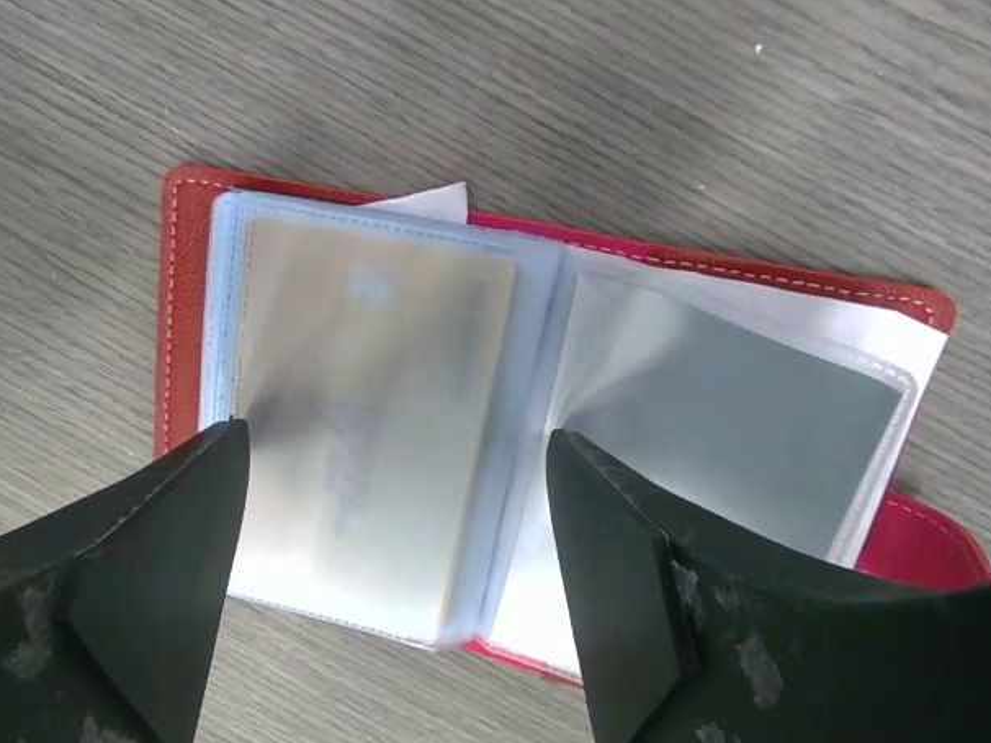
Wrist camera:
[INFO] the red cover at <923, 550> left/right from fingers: 113 mm right
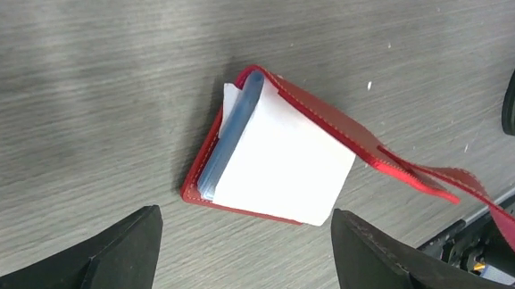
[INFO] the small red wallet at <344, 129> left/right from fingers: 46 mm right
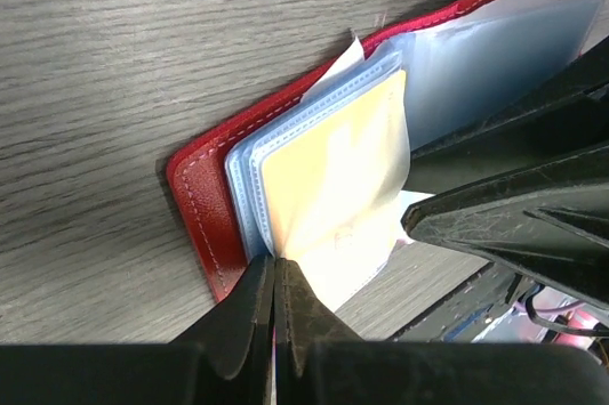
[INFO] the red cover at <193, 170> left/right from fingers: 18 mm left
